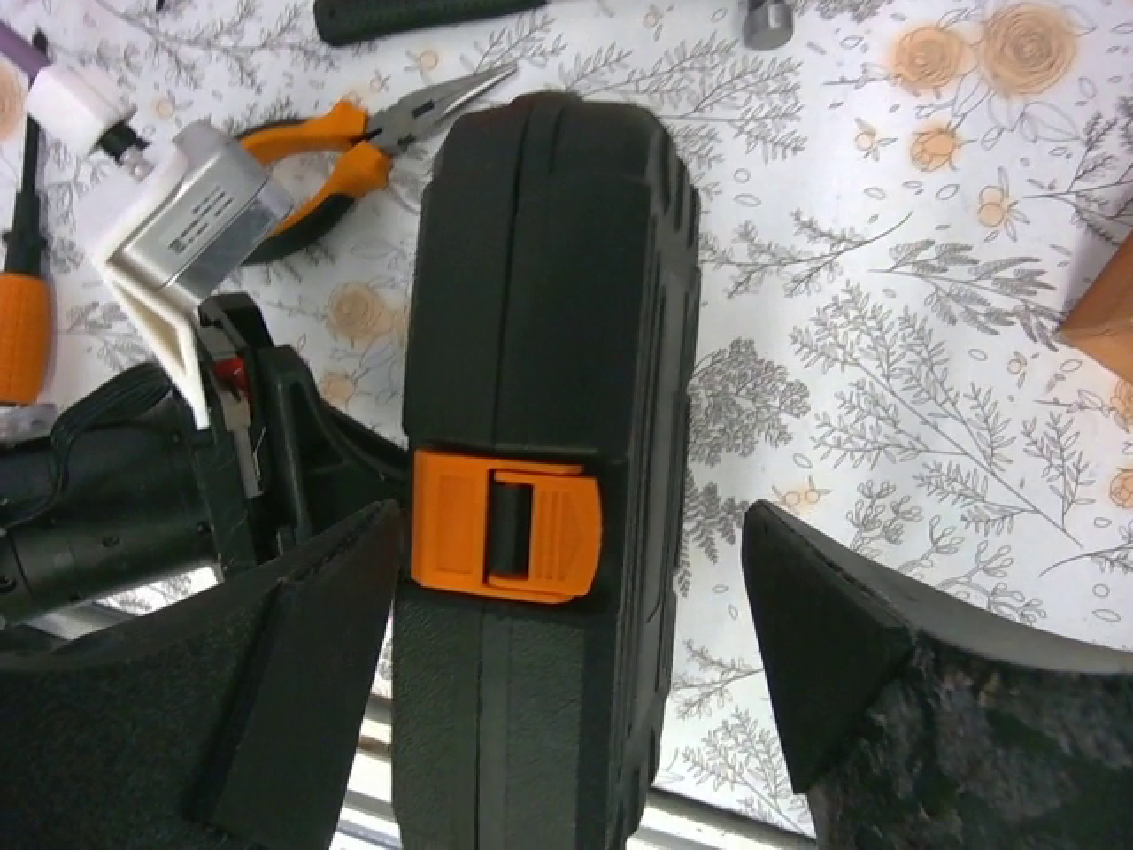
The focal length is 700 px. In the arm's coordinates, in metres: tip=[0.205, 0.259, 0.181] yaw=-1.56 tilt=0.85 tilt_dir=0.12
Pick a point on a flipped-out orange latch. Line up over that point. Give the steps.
Flipped-out orange latch: pixel (553, 505)
Spot straight below the gripper: (583, 502)
Error right in the picture ≈ -0.008 m
Error up in the picture ≈ -0.001 m
Picture right, in the arm's axes = (cos(yaw), sin(yaw)) = (cos(-1.56), sin(-1.56)) = (0.011, -1.000)
Picture up, in the arm's axes = (-sin(yaw), cos(yaw)) = (1.000, 0.011)
Move = error right * picture right + error up * picture up = -0.008 * (0.011, -1.000) + (-0.001) * (1.000, 0.011) = (-0.001, 0.008) m
Target = tip + move = (0.205, 0.259) + (-0.001, 0.008) = (0.204, 0.267) m
Length of the move = sqrt((-0.001)^2 + 0.008^2) = 0.008 m
Lined up before moving (within 0.02 m)? 0.008 < 0.02, so yes
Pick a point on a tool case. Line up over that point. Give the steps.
Tool case: pixel (556, 291)
Spot straight below the gripper: (583, 502)
Error right in the picture ≈ -0.007 m
Error up in the picture ≈ 0.055 m
Picture right, in the arm's axes = (cos(yaw), sin(yaw)) = (cos(-1.56), sin(-1.56)) = (0.011, -1.000)
Picture up, in the arm's axes = (-sin(yaw), cos(yaw)) = (1.000, 0.011)
Move = error right * picture right + error up * picture up = -0.007 * (0.011, -1.000) + 0.055 * (1.000, 0.011) = (0.055, 0.008) m
Target = tip + move = (0.205, 0.259) + (0.055, 0.008) = (0.260, 0.267) m
Length of the move = sqrt(0.055^2 + 0.008^2) = 0.056 m
Lined up before moving (within 0.02 m)? 0.056 >= 0.02, so no
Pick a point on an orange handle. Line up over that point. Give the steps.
Orange handle: pixel (25, 300)
Spot straight below the gripper: (583, 502)
Error right in the picture ≈ -0.290 m
Error up in the picture ≈ 0.078 m
Picture right, in the arm's axes = (cos(yaw), sin(yaw)) = (cos(-1.56), sin(-1.56)) = (0.011, -1.000)
Picture up, in the arm's axes = (-sin(yaw), cos(yaw)) = (1.000, 0.011)
Move = error right * picture right + error up * picture up = -0.290 * (0.011, -1.000) + 0.078 * (1.000, 0.011) = (0.075, 0.291) m
Target = tip + move = (0.205, 0.259) + (0.075, 0.291) = (0.280, 0.550) m
Length of the move = sqrt(0.075^2 + 0.291^2) = 0.301 m
Lined up before moving (within 0.02 m)? 0.301 >= 0.02, so no
